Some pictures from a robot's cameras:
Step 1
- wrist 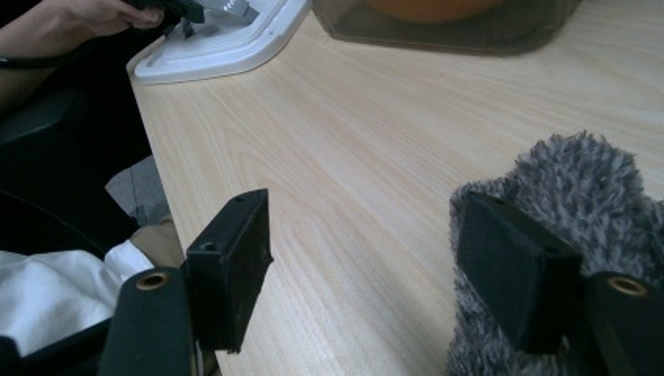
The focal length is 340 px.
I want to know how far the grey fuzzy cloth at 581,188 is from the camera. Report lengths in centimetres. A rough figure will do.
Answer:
It's 12 cm away.
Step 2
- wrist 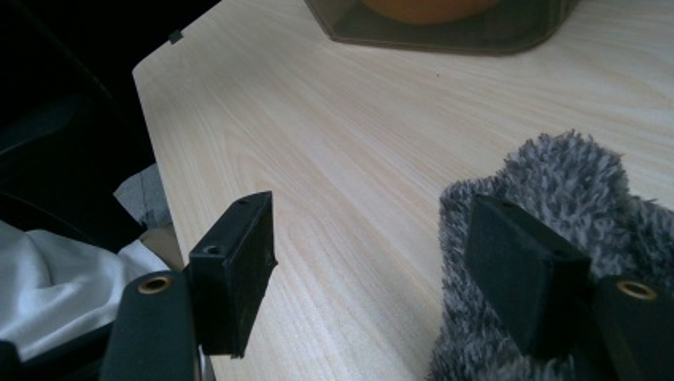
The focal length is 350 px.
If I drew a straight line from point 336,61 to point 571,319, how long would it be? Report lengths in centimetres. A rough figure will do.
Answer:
Looks like 27 cm.
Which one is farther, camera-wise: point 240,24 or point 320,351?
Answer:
Point 240,24 sits farther back.
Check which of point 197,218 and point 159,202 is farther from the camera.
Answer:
Point 159,202 is deeper.
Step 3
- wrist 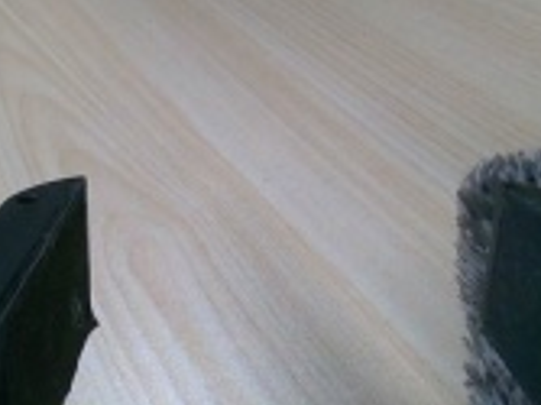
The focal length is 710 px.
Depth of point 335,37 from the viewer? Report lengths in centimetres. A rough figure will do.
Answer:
The camera is 21 cm from point 335,37.
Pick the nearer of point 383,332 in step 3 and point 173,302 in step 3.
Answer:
It's point 383,332 in step 3.
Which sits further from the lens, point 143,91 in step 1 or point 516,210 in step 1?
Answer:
Point 143,91 in step 1.
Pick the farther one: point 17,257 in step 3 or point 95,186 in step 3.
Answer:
Looks like point 95,186 in step 3.
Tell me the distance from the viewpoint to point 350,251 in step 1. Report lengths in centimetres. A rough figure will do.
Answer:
I'd say 17 cm.
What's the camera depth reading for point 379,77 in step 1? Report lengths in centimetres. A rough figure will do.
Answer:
The depth is 25 cm.
